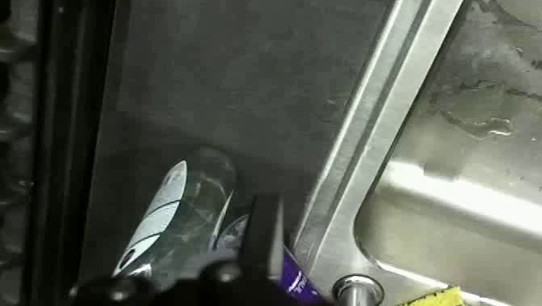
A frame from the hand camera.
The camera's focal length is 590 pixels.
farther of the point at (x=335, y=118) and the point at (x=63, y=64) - The point at (x=335, y=118).
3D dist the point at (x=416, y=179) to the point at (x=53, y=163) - 11.9 inches.
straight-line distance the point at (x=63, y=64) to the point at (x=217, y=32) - 4.2 inches.
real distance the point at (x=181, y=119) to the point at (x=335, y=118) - 4.9 inches.
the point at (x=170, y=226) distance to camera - 16.0 inches.
